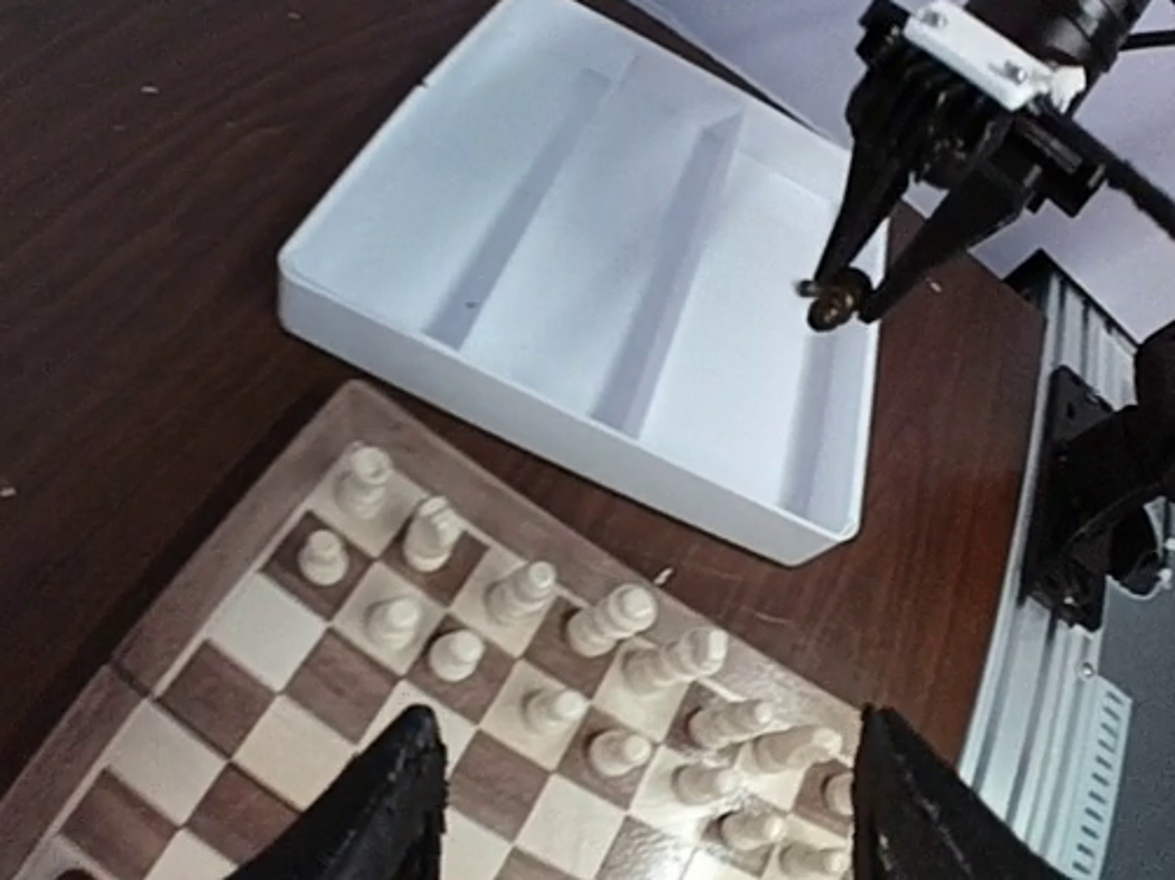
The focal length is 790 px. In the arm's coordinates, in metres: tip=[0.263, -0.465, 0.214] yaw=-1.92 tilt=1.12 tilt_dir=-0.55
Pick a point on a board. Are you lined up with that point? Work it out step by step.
Board: pixel (251, 682)
Going straight down, the gripper lands at: (430, 803)
Error right in the image ~ -0.068 m
Error up in the image ~ 0.028 m
Image right, in the arm's axes = (cos(yaw), sin(yaw)) = (cos(-1.92), sin(-1.92)) = (-0.342, -0.940)
Image up, in the arm's axes = (-sin(yaw), cos(yaw)) = (0.940, -0.342)
Move = error right * image right + error up * image up = -0.068 * (-0.342, -0.940) + 0.028 * (0.940, -0.342) = (0.050, 0.054) m
Target = tip + move = (0.263, -0.465) + (0.050, 0.054) = (0.313, -0.411) m
Distance to move = sqrt(0.050**2 + 0.054**2) = 0.074 m
Lined up (within 0.02 m)? 0.074 >= 0.02, so no
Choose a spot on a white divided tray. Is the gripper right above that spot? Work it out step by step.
White divided tray: pixel (567, 246)
Going straight down, the gripper lands at: (430, 803)
Error right in the image ~ 0.030 m
Error up in the image ~ 0.266 m
Image right, in the arm's axes = (cos(yaw), sin(yaw)) = (cos(-1.92), sin(-1.92)) = (-0.342, -0.940)
Image up, in the arm's axes = (-sin(yaw), cos(yaw)) = (0.940, -0.342)
Move = error right * image right + error up * image up = 0.030 * (-0.342, -0.940) + 0.266 * (0.940, -0.342) = (0.240, -0.119) m
Target = tip + move = (0.263, -0.465) + (0.240, -0.119) = (0.503, -0.584) m
Distance to move = sqrt(0.240**2 + (-0.119)**2) = 0.268 m
Lined up (within 0.02 m)? 0.268 >= 0.02, so no
